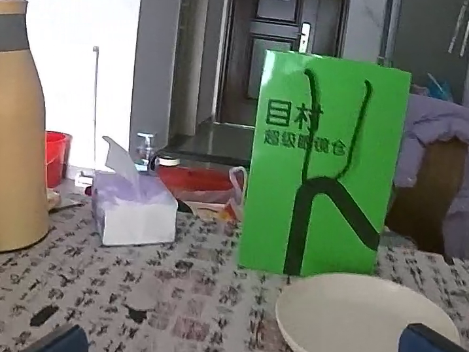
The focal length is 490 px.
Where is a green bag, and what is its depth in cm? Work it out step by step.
Pixel: (331, 118)
Endpoints: (251, 157), (392, 177)
Apparent size = √((392 - 251)² + (177 - 157)²) = 142 px
Actual size ≈ 18.1 cm
Depth = focal length × actual size / apparent size = 490 × 18.1 / 142 = 62.5 cm
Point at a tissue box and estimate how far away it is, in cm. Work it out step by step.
Pixel: (131, 212)
Endpoints: (93, 208), (176, 208)
Apparent size = 176 - 93 = 83 px
Actual size ≈ 11.9 cm
Depth = focal length × actual size / apparent size = 490 × 11.9 / 83 = 70.3 cm
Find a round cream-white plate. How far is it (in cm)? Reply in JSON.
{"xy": [341, 322], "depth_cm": 56.1}
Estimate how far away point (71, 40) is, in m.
2.88
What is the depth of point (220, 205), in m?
1.46
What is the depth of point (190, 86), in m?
4.46
